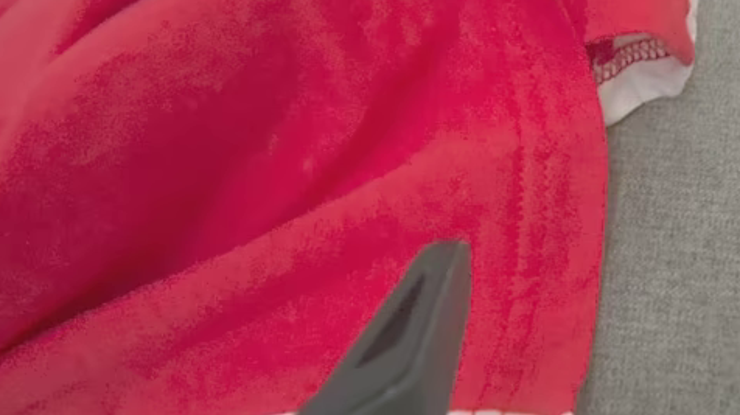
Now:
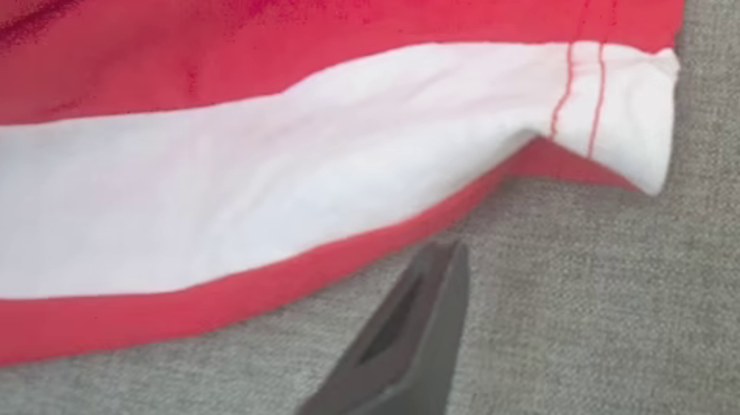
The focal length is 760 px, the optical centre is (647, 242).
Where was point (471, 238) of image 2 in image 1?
out of view
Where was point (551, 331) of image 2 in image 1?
out of view
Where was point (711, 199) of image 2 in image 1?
out of view
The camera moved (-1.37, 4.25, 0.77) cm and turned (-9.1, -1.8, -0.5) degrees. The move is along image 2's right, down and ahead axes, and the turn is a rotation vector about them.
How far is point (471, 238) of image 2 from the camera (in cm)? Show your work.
Same point in image 1: out of view, so can't triangulate
Estimated depth ≈ 14.1 cm
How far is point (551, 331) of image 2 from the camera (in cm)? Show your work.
Same point in image 1: out of view, so can't triangulate
Estimated depth ≈ 13.5 cm
